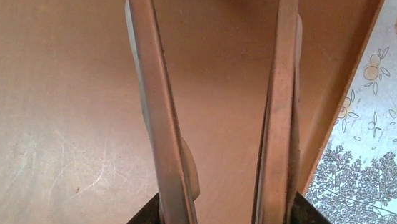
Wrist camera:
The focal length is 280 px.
With respect to the fingers, the board near (61, 114) is located on the left.
For the fingertips to be even with the board near (61, 114), the arm must advance 68mm.
